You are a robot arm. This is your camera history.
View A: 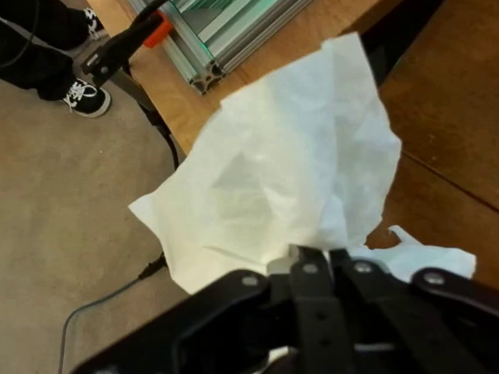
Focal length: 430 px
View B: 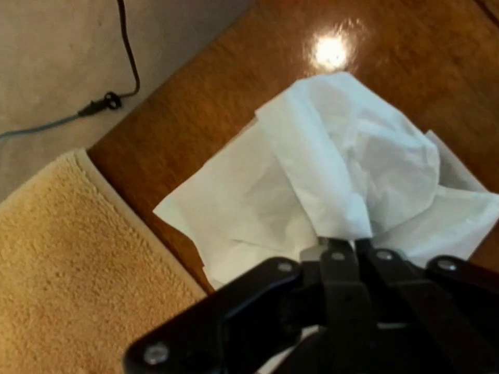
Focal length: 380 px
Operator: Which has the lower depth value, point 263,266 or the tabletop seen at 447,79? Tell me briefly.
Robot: That's point 263,266.
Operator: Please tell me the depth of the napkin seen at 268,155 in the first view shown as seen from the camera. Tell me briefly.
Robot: Roughly 0.15 m from the viewpoint.
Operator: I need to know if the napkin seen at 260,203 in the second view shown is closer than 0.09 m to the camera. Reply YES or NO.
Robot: NO
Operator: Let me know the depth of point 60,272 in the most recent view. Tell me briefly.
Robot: I'd say 0.21 m.
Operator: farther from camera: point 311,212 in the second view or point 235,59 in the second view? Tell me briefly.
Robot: Looks like point 235,59 in the second view.
